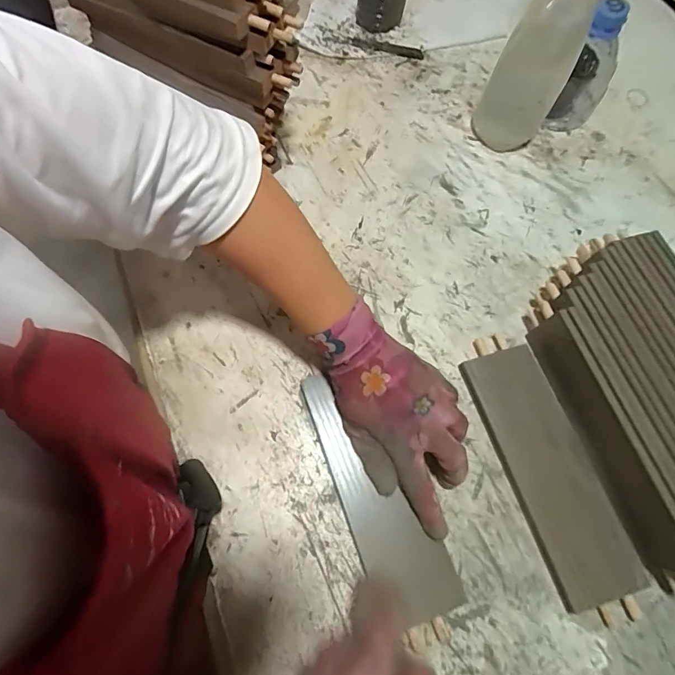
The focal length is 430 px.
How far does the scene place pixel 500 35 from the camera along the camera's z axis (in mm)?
581

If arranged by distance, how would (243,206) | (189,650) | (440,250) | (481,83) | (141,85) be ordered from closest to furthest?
(141,85) < (243,206) < (189,650) < (440,250) < (481,83)

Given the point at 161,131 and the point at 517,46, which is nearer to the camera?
the point at 161,131

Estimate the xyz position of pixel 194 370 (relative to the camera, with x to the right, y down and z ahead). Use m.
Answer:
(-0.139, 0.031, 0.408)

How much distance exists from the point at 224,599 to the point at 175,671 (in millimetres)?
52

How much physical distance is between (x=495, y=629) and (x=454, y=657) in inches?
1.51

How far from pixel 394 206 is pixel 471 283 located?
123 millimetres

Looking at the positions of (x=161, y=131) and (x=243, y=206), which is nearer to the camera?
(x=161, y=131)

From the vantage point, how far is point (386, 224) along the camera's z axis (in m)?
0.476

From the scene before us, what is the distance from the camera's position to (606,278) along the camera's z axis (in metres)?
0.386

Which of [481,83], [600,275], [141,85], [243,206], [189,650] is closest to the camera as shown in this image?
[141,85]

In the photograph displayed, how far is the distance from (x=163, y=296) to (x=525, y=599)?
418mm

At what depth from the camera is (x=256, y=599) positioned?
352mm

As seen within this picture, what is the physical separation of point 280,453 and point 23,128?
0.303m

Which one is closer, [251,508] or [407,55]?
[251,508]

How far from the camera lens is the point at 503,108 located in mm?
470

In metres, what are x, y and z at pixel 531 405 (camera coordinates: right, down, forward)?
(0.172, 0.060, 0.404)

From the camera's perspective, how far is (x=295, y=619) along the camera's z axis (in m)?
0.349

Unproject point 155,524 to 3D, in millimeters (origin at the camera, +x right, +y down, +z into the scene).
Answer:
(-90, 92, 213)

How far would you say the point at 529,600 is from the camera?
1.197 ft

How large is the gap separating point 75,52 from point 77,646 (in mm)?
268

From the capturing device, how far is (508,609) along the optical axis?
363mm

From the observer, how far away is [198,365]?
40.9 centimetres
